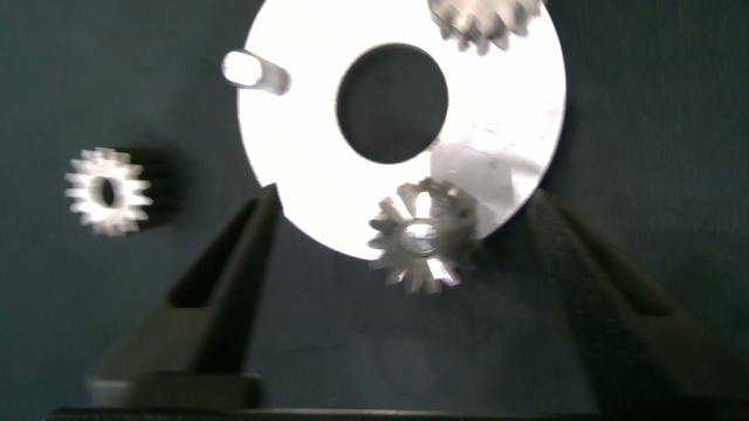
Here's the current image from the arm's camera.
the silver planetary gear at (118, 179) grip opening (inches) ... 1.8
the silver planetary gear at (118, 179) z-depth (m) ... 0.173
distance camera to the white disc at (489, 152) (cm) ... 15.3
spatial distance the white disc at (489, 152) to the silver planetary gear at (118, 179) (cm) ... 16.5
